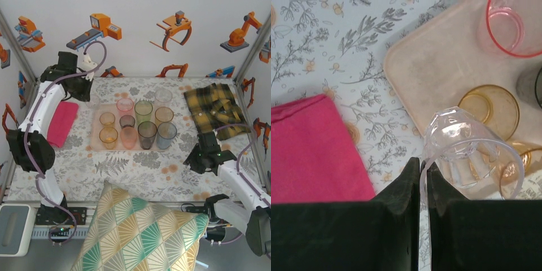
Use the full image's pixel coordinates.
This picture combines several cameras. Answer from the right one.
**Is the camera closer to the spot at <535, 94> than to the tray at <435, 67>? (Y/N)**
Y

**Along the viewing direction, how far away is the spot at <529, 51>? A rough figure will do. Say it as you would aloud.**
thirty centimetres

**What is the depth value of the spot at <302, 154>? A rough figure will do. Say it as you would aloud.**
thirty-two centimetres

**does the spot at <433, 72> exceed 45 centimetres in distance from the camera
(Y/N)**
N

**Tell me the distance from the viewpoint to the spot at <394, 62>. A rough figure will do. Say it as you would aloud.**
thirty-two centimetres

